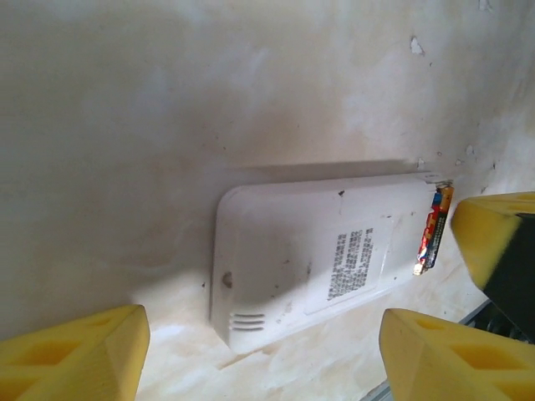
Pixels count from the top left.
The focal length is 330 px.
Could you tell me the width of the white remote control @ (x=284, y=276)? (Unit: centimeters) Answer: 5.0 centimeters.
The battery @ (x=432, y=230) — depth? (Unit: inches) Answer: 5.9 inches.
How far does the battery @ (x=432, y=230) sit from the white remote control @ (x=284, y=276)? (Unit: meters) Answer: 0.088 meters.
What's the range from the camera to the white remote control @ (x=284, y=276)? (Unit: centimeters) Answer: 10.1 centimeters.
